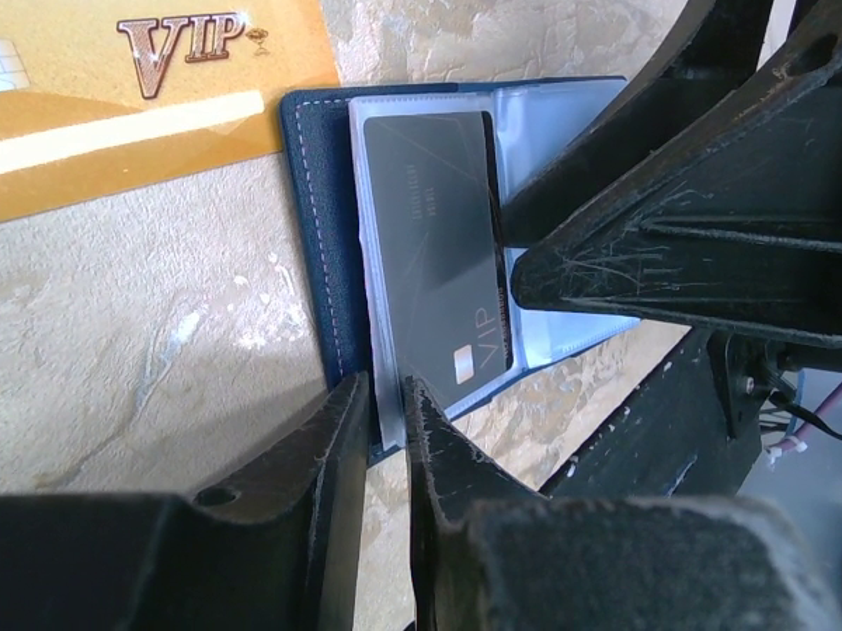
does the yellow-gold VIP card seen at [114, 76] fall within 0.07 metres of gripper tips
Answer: No
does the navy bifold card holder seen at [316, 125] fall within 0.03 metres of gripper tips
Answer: No
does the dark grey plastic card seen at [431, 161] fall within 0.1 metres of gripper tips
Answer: Yes
